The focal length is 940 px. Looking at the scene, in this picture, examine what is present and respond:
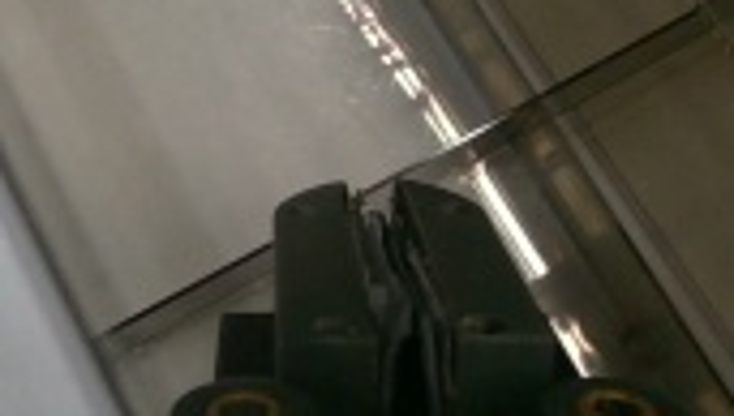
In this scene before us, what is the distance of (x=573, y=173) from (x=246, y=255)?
51mm

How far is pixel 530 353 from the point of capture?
7.4 centimetres

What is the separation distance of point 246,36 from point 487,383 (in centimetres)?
8.9

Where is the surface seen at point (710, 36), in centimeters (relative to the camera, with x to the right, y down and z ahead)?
(5.3, -2.7, 15.1)

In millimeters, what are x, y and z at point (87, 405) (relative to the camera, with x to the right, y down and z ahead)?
(-41, 29, 133)

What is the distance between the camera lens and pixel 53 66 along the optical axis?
143 millimetres

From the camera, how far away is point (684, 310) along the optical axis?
14.2 cm

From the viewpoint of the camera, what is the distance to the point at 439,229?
0.293 ft

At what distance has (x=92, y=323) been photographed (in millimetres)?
135

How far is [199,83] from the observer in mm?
145

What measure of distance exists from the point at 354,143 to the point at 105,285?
43mm

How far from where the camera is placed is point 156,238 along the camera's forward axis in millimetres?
139

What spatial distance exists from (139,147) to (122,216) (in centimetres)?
1.1

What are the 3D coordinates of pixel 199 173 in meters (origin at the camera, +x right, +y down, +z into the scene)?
(-0.026, -0.005, 0.141)

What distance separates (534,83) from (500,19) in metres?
0.012

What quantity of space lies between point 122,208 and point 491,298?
0.077 m

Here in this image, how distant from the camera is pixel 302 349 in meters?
0.073

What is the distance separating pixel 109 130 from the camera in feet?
0.465
